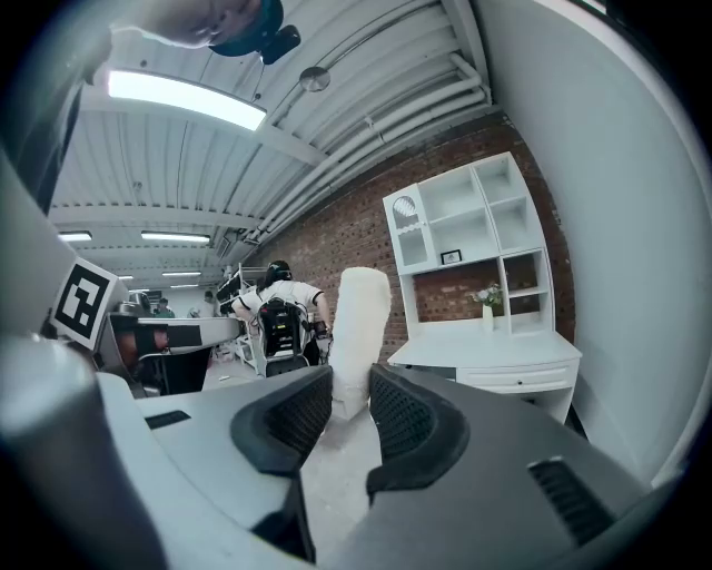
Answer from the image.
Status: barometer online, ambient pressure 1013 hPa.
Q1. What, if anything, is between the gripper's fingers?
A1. A white, fuzzy-looking upright object

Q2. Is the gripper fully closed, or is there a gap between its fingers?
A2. It is partly open, with a gap between its fingers.

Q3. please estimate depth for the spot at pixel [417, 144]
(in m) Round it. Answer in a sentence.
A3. The spot at pixel [417, 144] sits about 1.4 meters away.

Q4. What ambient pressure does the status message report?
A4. 1013 hPa

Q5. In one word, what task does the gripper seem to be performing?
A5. Grasping

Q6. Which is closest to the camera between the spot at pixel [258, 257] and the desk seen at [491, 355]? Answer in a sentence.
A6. It's the desk seen at [491, 355].

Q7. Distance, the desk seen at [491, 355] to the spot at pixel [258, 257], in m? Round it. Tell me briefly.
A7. Best guess: 4.2 meters.

